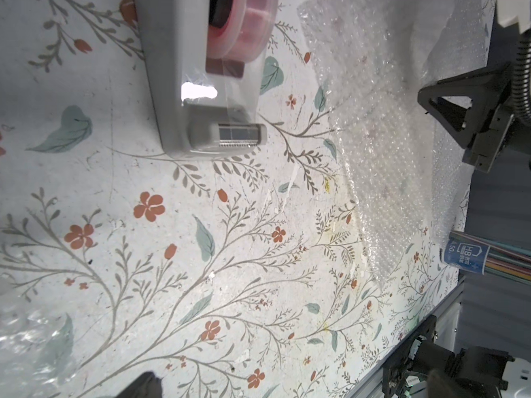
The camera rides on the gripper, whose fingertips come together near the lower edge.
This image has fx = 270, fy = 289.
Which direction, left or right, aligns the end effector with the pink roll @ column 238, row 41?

left

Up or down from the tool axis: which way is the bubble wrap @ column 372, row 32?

up

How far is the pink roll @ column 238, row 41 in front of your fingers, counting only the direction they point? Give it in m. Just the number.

0.088

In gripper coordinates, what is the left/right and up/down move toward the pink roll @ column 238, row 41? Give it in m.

left 0.024 and up 0.104

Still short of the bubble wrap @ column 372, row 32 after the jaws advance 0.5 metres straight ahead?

nope

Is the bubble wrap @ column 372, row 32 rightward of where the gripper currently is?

yep

